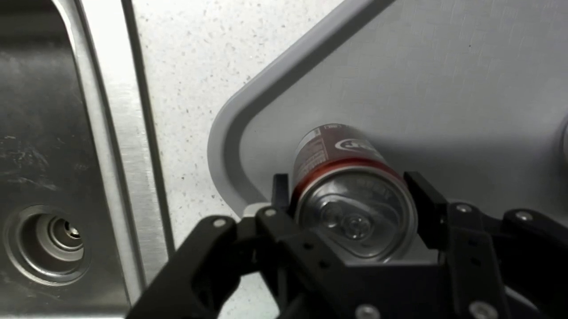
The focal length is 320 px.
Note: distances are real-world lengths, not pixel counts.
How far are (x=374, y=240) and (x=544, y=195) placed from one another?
0.185 m

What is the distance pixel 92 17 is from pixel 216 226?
0.634 feet

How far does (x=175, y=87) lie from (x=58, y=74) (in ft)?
0.720

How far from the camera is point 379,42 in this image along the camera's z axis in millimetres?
220

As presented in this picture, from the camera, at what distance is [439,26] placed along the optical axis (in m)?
0.216

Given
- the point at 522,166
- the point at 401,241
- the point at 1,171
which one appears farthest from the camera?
the point at 1,171

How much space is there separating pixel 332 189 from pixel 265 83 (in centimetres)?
10.4

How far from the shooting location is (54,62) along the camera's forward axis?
0.357 meters

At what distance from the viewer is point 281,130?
237mm

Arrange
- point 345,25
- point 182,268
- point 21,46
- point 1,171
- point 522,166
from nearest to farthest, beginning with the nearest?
point 182,268 < point 345,25 < point 522,166 < point 21,46 < point 1,171

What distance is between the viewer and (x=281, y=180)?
0.162 metres

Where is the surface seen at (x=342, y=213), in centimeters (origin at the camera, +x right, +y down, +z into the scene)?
(2.4, 2.5, 14.0)

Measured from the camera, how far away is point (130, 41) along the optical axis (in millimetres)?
225

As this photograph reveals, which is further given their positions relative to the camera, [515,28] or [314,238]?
[515,28]

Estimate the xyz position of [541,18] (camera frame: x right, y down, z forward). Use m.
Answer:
(0.167, -0.090, 0.213)

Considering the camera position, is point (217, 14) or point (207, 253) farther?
point (217, 14)

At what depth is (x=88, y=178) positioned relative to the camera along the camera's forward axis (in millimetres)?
398

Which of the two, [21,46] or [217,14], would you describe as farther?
[21,46]

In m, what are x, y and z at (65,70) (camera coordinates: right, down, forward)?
(-0.246, -0.095, 0.360)

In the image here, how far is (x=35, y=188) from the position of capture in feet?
1.332

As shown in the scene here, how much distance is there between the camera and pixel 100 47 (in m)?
0.227

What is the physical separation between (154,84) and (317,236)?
18.8cm

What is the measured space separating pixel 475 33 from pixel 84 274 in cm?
52.1
